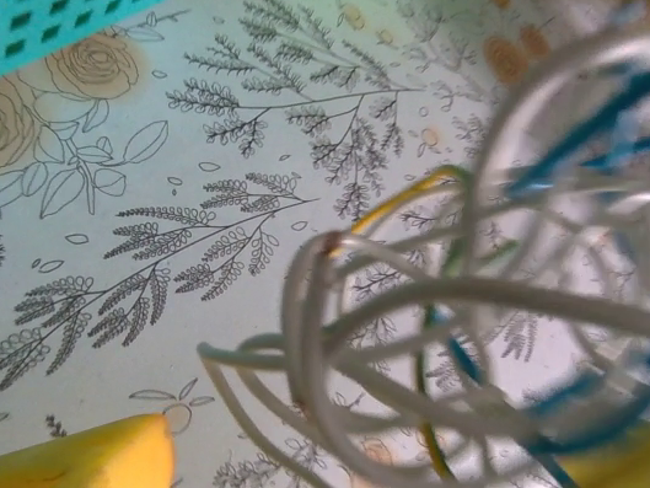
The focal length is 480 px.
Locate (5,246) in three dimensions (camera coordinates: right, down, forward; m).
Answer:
(-0.085, 0.001, 0.132)

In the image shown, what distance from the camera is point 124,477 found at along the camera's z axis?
0.257ft

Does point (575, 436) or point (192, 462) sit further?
point (192, 462)

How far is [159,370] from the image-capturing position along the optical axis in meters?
0.138

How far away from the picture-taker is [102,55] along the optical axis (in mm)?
163

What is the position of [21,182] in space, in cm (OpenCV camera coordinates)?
(-8.5, -1.7, 13.9)

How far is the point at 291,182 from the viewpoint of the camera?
18.0 centimetres

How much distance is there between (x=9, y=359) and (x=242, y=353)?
0.060 metres

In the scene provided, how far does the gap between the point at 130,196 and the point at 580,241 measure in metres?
0.220

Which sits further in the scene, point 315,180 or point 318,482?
point 315,180

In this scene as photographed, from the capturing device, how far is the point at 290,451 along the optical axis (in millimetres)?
146

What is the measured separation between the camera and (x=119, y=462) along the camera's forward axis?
7.7 cm

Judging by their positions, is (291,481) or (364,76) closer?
(291,481)

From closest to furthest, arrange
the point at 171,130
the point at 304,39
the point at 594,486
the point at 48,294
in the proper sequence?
1. the point at 594,486
2. the point at 48,294
3. the point at 171,130
4. the point at 304,39

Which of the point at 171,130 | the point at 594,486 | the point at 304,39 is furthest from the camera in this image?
the point at 304,39

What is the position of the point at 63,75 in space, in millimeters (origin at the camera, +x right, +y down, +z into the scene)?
(-81, -52, 155)

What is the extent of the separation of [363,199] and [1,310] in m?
0.123

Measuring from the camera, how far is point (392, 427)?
164 mm

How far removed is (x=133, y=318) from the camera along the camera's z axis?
0.139 meters

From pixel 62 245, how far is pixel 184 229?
3.4cm

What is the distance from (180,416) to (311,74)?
0.463ft

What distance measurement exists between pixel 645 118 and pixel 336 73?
0.266 meters

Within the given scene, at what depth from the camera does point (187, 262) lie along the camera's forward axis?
15.2 cm
